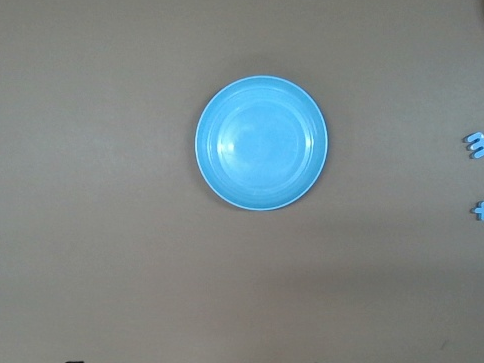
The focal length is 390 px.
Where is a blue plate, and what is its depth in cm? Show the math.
Pixel: (262, 132)
Endpoints: (261, 76), (261, 209)
Span in pixels = 209 - 76 = 133 px
Real span ≈ 19.7 cm
Distance = focal length * real span / span in pixels = 390 * 19.7 / 133 = 57.8 cm
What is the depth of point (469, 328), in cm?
64.2
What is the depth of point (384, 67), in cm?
58.2
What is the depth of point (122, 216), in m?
0.64
